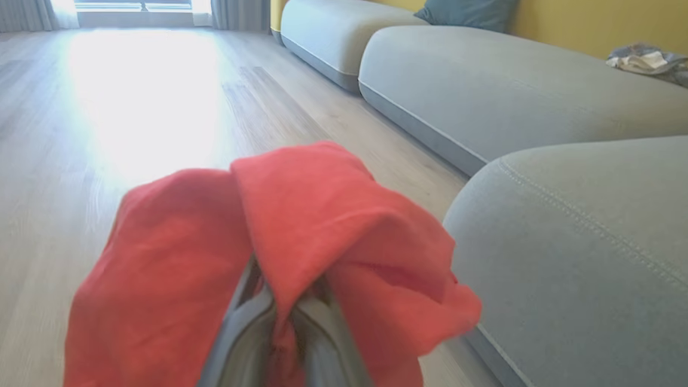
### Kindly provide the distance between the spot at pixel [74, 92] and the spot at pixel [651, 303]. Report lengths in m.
1.923 m

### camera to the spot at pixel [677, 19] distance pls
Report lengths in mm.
1148 mm

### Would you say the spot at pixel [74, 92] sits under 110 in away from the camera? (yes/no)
Yes

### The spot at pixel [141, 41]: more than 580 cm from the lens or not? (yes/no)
No

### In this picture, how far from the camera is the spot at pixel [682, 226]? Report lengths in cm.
41.6 cm

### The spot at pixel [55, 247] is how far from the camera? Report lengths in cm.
71.8 cm

